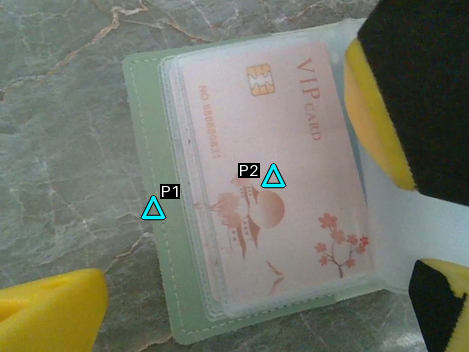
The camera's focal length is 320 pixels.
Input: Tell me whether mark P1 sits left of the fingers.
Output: Yes.
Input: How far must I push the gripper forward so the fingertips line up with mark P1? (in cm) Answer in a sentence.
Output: Mark P1 is 2.9 cm ahead.
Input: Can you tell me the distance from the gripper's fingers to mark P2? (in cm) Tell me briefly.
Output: Close to 3.5 cm.
